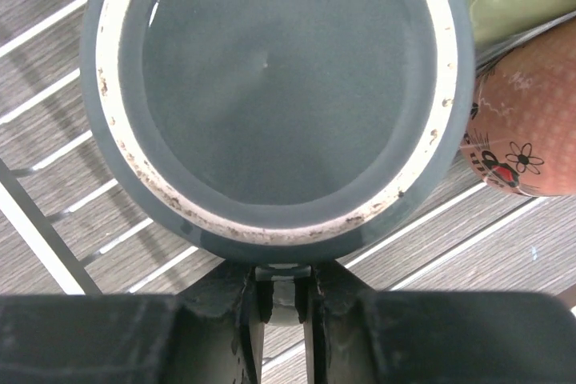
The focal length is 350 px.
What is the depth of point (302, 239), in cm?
9.1
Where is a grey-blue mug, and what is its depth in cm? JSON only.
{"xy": [276, 104], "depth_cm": 9.5}
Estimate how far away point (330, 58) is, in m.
0.093
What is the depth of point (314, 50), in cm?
9.3
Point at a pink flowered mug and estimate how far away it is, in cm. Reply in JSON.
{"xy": [548, 120], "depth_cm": 11.2}
